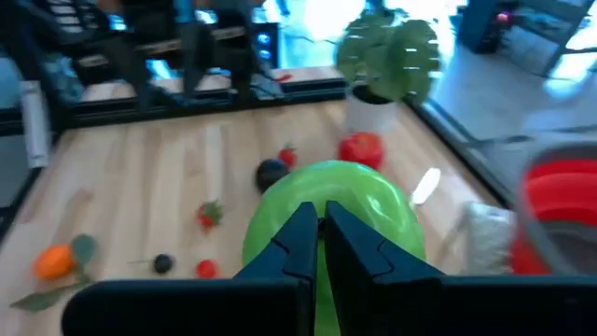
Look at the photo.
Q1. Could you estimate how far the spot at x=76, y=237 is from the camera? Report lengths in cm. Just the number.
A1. 38.8

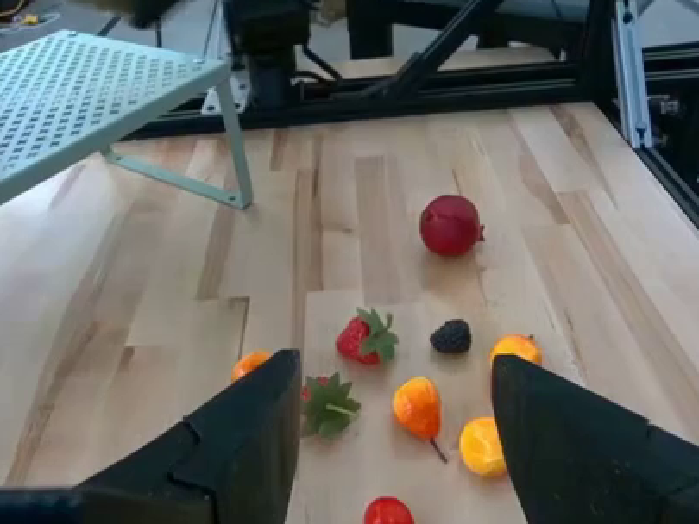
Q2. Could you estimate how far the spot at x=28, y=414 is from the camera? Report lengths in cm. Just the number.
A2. 35.9

